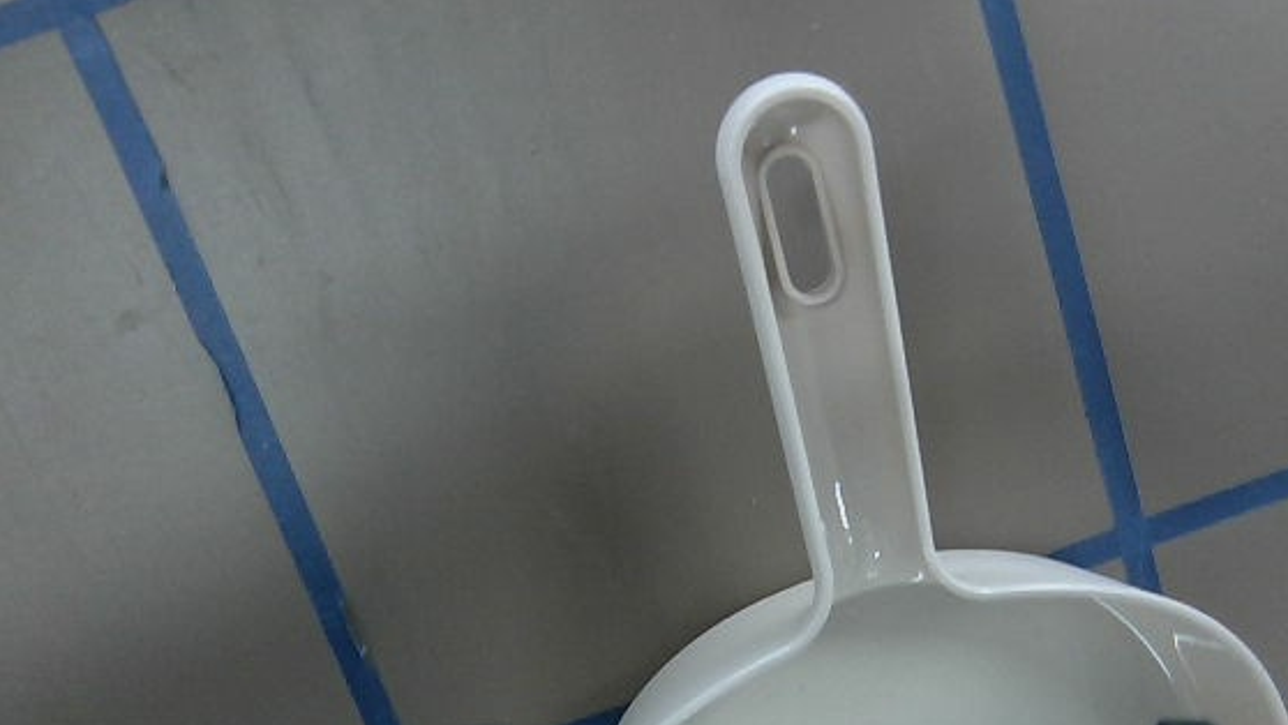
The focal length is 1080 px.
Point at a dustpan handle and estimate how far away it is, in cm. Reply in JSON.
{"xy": [797, 169], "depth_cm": 30.7}
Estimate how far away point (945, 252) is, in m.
0.316
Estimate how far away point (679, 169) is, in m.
0.304
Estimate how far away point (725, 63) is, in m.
0.300
